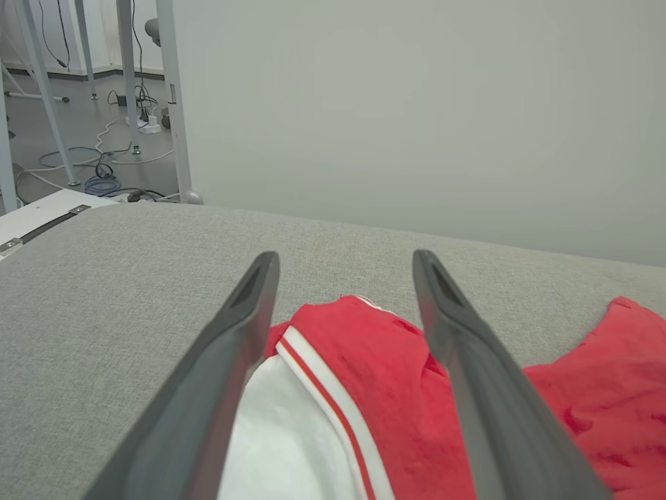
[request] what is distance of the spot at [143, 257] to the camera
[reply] 33.6 centimeters.
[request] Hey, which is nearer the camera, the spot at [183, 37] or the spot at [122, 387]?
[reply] The spot at [122, 387].
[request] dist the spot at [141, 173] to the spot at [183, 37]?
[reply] 92.4 centimeters.
